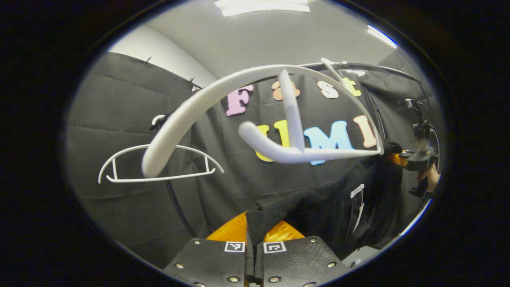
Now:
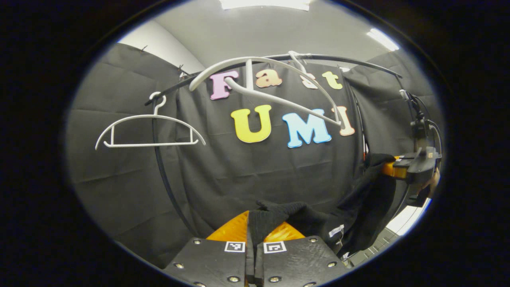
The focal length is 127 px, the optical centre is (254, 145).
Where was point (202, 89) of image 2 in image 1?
[217, 105]
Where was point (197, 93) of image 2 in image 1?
[212, 109]
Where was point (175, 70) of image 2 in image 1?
[187, 84]
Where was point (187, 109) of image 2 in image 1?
[202, 126]
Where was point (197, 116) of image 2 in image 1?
[212, 134]
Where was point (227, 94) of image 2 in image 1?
[243, 109]
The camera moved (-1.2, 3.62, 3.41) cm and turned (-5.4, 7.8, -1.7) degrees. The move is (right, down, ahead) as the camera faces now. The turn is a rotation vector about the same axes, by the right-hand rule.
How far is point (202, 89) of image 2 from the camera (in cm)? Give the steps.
Match in image 1: (217, 105)
Lens distortion: too large to triangulate
Depth ≈ 98.7 cm
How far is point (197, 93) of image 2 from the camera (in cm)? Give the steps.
Match in image 1: (212, 109)
Lens distortion: too large to triangulate
Depth ≈ 98.5 cm
